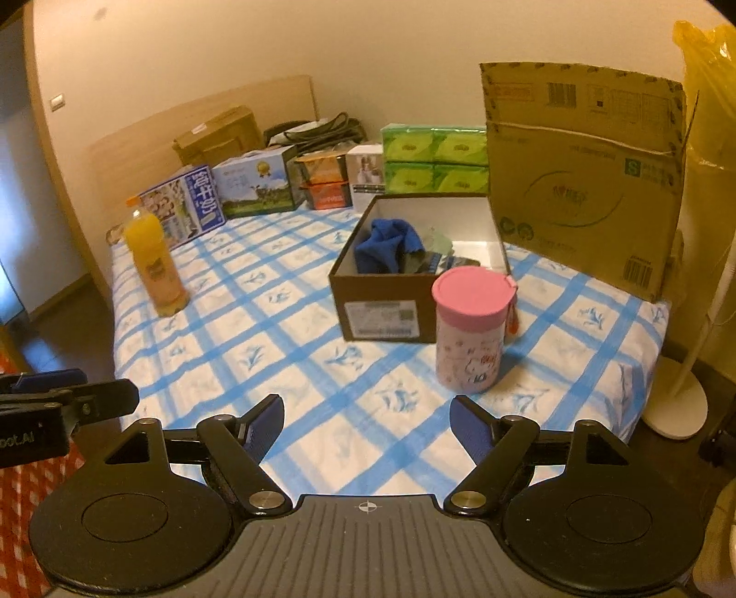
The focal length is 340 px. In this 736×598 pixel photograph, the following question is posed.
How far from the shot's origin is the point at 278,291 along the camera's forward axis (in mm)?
685

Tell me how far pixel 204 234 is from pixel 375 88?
109.7 centimetres

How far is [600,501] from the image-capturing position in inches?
1.89

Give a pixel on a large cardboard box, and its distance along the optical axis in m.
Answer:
[584,175], 0.477 m

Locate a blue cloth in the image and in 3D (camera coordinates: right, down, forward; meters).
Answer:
(389, 244), at (0.037, -0.121, 0.555)

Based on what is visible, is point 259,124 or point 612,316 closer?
point 612,316

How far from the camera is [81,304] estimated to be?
2045 mm

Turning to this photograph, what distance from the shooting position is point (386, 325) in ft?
1.629

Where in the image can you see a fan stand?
[676,405]

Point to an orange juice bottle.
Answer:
[157, 262]

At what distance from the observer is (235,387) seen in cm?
48.5

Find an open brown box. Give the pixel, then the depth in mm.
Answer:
(384,295), 463 mm

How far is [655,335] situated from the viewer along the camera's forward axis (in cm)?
43.1

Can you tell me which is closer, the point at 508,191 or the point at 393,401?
the point at 393,401

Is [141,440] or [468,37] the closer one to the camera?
[141,440]

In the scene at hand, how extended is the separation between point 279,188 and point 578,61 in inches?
41.74

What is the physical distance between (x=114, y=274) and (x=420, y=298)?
42.31 inches

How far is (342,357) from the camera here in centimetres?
50.8

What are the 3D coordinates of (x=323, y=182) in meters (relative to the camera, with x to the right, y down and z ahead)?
(-0.131, -0.412, 0.985)

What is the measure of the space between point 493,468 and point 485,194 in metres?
0.699

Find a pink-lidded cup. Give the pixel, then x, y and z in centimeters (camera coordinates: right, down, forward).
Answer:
[472,329], at (11.3, 1.2, 35.6)

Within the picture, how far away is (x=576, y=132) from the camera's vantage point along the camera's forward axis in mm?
444

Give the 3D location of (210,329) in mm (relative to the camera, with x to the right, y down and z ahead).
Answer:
(-299, 21, 611)
